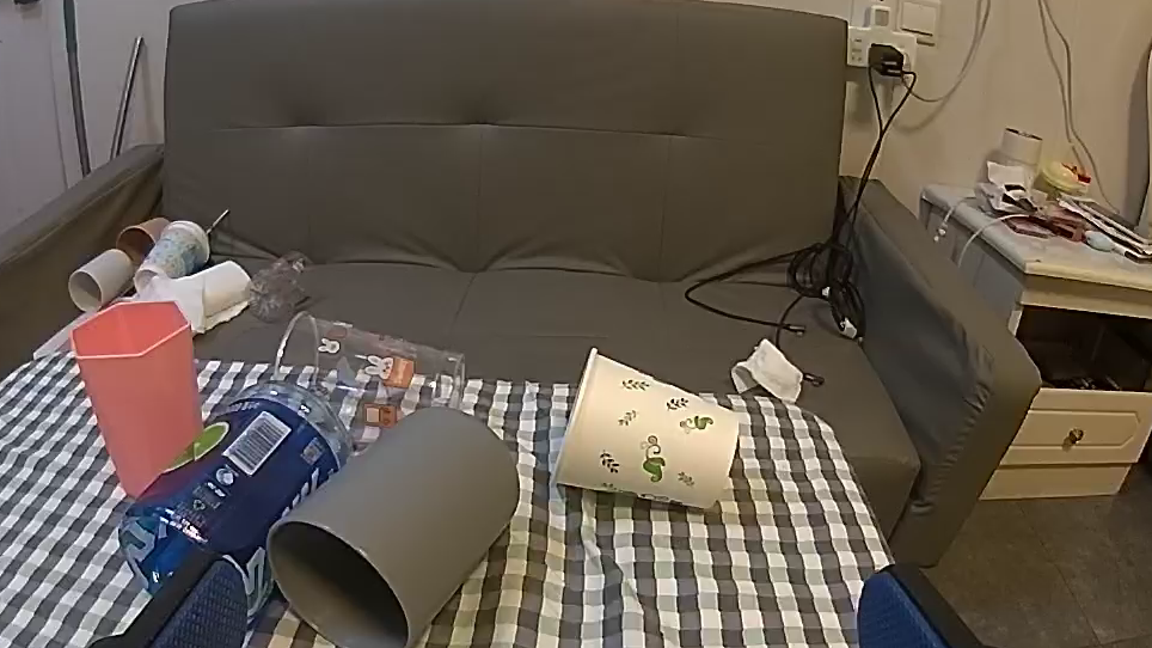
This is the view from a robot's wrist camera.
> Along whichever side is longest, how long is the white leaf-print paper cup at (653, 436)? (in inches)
It measures roughly 3.3 inches.
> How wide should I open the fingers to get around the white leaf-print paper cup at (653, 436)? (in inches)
Just about 2.3 inches.
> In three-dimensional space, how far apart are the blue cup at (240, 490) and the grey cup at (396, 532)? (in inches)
approx 2.8 inches
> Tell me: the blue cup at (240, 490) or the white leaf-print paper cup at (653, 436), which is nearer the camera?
The blue cup is closer.
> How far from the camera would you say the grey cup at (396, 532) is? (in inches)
Maybe 10.3 inches.
